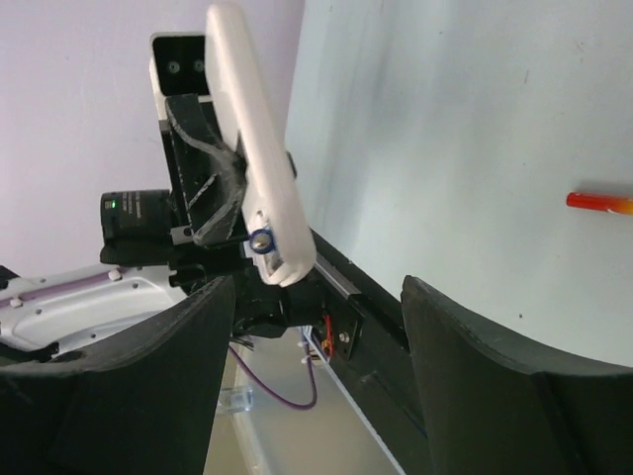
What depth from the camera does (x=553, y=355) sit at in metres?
0.074

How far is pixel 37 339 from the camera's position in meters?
0.366

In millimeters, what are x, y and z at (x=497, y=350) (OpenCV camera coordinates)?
(35, 22, 77)

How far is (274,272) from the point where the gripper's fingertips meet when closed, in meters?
0.032

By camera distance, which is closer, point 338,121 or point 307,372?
point 338,121

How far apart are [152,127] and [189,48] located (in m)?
0.436

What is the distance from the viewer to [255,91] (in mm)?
169

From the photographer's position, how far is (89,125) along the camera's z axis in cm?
62.0

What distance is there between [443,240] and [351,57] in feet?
0.967

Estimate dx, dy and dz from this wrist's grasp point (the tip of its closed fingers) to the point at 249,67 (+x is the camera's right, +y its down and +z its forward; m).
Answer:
(-0.030, -0.093, 0.021)

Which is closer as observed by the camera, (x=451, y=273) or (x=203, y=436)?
(x=203, y=436)

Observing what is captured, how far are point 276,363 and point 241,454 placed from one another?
34.2 cm

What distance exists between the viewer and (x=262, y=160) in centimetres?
16.1

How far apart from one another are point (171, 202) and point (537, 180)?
0.286 meters

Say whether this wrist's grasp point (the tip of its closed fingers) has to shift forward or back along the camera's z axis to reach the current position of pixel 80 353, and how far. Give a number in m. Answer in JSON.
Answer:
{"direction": "back", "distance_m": 0.073}

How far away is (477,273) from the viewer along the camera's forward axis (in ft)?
1.099

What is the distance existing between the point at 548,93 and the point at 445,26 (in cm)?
13.9

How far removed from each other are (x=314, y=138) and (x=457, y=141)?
0.301m

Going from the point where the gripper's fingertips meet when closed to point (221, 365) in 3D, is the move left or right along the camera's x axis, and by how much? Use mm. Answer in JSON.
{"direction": "left", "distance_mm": 32}

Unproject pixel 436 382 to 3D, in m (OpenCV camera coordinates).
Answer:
(0.032, 0.039, 0.105)

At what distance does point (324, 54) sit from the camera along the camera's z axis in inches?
22.91

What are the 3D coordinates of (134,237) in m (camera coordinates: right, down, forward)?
(-0.150, -0.003, 0.309)

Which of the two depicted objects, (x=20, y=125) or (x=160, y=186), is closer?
(x=20, y=125)

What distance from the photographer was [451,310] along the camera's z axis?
0.343ft

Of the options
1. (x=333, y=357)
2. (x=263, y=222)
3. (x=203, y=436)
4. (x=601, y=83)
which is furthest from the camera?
(x=333, y=357)

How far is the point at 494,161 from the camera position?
1.048ft

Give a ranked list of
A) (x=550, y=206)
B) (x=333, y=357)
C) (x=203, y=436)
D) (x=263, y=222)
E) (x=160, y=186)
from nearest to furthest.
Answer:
(x=203, y=436) → (x=263, y=222) → (x=550, y=206) → (x=333, y=357) → (x=160, y=186)
